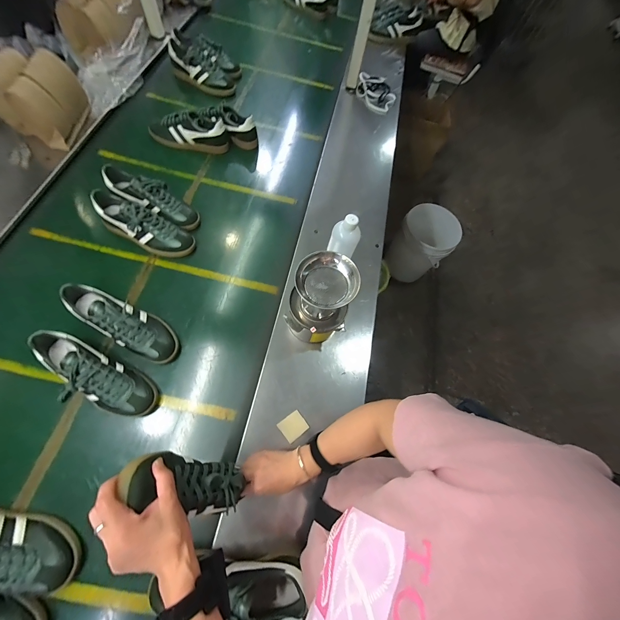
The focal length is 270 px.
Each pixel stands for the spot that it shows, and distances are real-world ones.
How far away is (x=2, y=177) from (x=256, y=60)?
1.335 metres

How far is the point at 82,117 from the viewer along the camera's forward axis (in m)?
0.893

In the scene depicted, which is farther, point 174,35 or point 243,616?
point 174,35

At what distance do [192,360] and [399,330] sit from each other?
3.962 ft

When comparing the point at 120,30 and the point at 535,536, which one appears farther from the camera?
the point at 120,30

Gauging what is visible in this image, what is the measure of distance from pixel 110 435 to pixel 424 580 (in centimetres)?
65.0

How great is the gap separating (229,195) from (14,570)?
969 millimetres

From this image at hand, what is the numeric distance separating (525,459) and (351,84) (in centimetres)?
146.7

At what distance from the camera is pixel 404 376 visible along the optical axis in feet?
4.795

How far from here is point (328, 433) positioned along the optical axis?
1.492 ft

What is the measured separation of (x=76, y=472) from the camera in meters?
0.547

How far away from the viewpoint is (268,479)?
18.88 inches

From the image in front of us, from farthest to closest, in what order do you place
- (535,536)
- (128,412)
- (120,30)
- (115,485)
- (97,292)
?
1. (120,30)
2. (97,292)
3. (128,412)
4. (115,485)
5. (535,536)

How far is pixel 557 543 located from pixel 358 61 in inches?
59.46

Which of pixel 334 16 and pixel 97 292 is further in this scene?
pixel 334 16

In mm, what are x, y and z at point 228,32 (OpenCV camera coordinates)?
(-431, -1470, 1405)

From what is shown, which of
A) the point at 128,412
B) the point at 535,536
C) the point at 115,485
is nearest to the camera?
the point at 535,536

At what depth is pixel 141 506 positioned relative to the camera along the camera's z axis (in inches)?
12.76

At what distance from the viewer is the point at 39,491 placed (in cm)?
53.5

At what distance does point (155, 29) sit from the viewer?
115.5 centimetres

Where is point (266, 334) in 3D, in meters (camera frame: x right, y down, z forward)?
(-0.120, 0.066, 0.728)

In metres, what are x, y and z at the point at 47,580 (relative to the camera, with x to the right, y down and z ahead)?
(-0.449, 0.463, 0.455)

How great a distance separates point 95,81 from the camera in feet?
3.316
